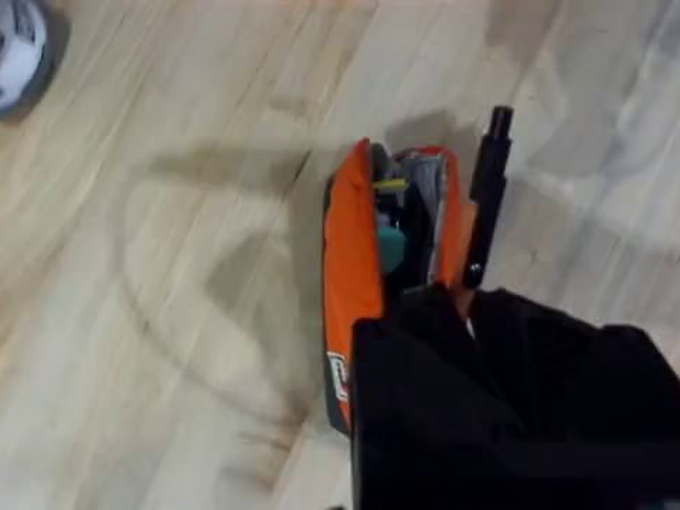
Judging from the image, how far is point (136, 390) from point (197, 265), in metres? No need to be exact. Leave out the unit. 0.11
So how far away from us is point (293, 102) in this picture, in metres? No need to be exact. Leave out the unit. 0.41
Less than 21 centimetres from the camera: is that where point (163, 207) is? no
